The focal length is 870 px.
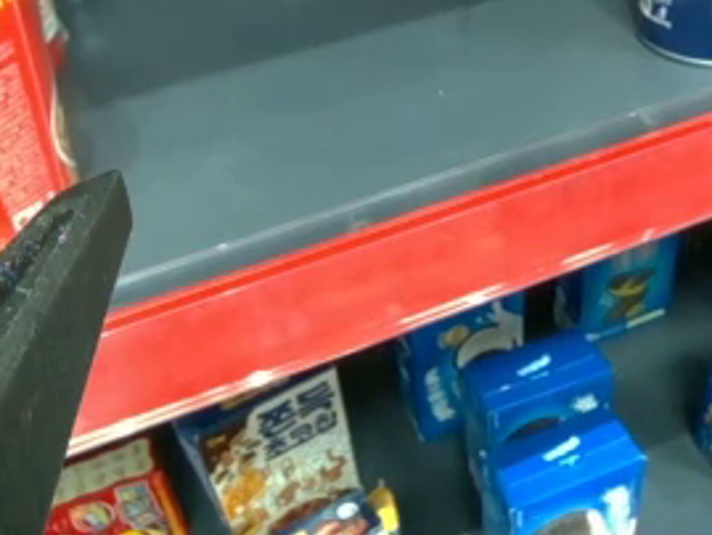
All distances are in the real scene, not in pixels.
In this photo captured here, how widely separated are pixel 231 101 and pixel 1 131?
11.1 cm

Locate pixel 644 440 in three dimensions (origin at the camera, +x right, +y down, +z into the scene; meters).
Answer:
(0.228, 0.137, 0.669)

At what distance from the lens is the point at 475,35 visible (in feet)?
1.250

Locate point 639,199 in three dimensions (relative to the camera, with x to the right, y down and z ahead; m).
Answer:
(0.110, -0.026, 0.327)

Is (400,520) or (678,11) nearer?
(678,11)

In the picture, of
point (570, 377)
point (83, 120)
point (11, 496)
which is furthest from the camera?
point (570, 377)

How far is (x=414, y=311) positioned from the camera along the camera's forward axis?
0.313 metres

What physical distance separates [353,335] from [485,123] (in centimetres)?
9.5

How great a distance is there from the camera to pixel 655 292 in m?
0.750

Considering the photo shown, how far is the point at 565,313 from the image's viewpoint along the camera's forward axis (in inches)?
29.84

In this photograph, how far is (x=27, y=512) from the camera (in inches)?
3.65

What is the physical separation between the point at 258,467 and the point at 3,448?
1.713 ft

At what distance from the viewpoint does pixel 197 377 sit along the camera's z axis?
294mm

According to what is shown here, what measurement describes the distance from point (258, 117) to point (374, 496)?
0.253 m

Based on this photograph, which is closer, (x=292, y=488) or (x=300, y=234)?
(x=300, y=234)

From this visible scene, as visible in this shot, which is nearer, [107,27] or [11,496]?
[11,496]

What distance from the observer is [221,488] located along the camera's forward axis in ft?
1.933

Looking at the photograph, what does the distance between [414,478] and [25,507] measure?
59.4 cm

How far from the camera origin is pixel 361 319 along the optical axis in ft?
1.006

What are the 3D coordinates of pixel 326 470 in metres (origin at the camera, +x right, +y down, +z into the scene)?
(-0.020, 0.146, 0.627)

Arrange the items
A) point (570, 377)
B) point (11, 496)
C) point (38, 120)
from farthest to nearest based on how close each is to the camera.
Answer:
point (570, 377)
point (38, 120)
point (11, 496)

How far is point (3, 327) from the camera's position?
0.316 ft

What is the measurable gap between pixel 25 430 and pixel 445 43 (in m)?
0.316
